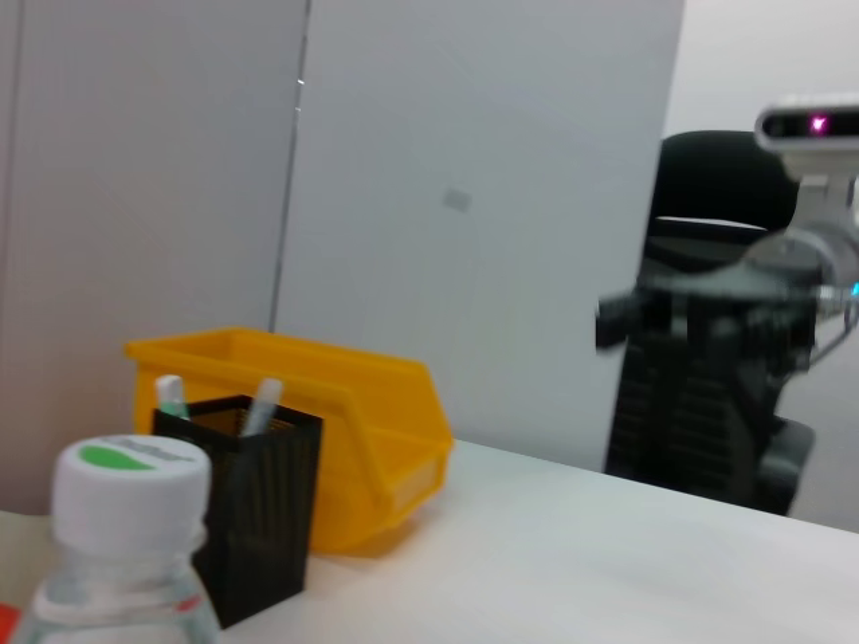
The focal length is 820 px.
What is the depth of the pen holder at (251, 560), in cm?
50.1
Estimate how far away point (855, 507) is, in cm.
240.2
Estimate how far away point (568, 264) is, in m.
0.87
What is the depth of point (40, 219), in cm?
59.2
